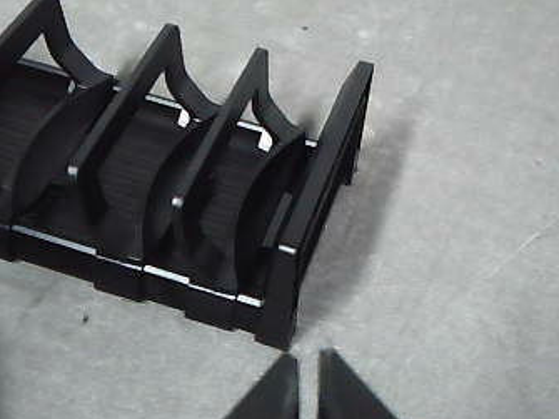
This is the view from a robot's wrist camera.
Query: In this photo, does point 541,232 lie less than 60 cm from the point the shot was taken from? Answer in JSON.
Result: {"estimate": true}
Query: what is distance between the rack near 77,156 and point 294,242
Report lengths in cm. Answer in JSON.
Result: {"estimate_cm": 9.8}
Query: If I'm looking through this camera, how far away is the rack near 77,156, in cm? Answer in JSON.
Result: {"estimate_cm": 31.3}
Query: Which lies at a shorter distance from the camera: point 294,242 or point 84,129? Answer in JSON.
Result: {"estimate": "point 294,242"}
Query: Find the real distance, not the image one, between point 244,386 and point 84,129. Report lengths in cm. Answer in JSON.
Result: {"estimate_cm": 16.0}
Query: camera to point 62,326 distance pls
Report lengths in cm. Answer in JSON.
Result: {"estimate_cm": 35.0}
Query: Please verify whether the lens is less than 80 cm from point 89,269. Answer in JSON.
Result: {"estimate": true}
